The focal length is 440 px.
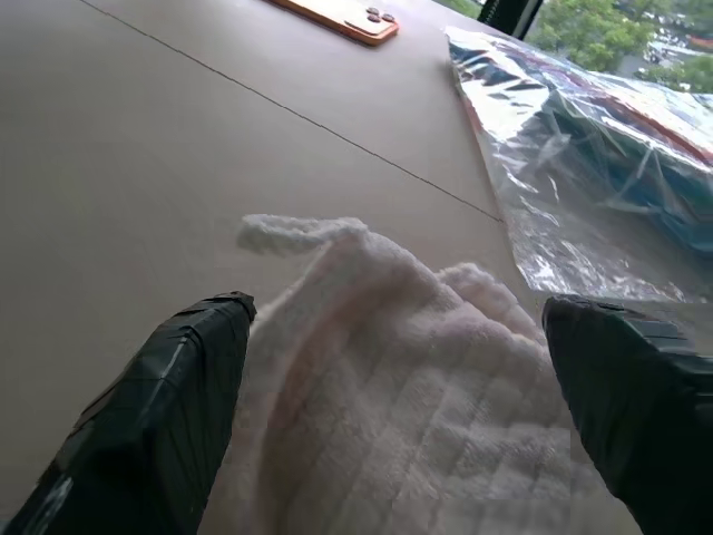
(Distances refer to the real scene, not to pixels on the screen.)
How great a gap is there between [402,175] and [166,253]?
0.475ft

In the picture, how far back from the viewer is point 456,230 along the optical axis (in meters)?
0.243

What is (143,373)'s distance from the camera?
63 mm

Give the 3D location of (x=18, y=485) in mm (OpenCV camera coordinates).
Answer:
(-88, 57, 114)

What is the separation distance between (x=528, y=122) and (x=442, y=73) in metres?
0.111

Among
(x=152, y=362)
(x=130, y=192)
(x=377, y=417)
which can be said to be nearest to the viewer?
(x=152, y=362)

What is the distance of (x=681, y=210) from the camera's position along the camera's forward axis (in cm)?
27.3

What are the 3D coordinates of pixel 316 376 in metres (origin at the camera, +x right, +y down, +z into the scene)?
(-0.009, 0.030, 0.120)

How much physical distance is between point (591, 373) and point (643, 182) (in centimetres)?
25.8

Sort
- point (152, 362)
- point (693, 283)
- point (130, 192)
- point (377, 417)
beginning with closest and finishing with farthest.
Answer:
point (152, 362), point (377, 417), point (130, 192), point (693, 283)

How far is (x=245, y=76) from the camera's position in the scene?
0.946ft

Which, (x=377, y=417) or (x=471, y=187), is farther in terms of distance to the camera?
(x=471, y=187)

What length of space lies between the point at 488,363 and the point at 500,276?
0.327 feet

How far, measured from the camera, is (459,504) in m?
0.115

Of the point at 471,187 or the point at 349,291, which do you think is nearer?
the point at 349,291

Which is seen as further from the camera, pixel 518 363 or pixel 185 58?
pixel 185 58

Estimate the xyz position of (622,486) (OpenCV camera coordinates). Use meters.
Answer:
(0.045, 0.036, 0.071)

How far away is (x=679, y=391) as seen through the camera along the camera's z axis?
0.061 meters

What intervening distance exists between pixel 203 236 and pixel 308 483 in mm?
118

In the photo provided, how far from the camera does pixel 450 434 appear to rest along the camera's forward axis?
0.120 meters

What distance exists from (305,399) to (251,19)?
33.9 cm

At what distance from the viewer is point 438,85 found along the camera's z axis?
0.360 m

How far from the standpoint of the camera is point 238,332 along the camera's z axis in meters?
0.093
